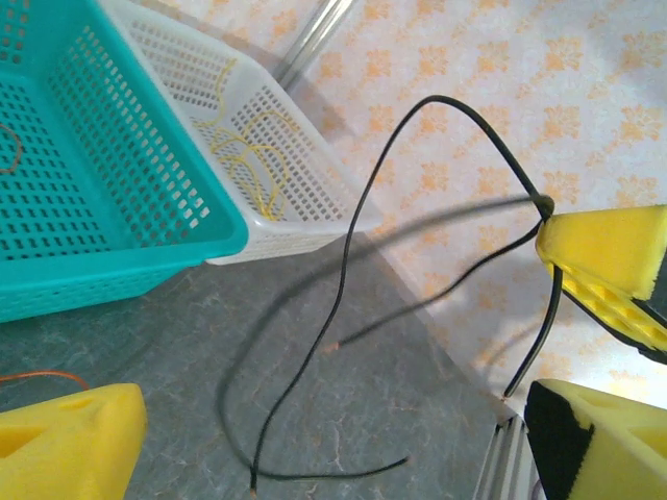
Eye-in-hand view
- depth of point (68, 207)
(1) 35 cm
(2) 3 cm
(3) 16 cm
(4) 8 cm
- 1
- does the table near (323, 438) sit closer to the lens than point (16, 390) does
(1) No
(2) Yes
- 1
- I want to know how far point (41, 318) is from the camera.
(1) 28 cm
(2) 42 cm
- 1
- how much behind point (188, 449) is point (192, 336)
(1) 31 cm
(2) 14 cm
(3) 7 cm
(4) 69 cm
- 3
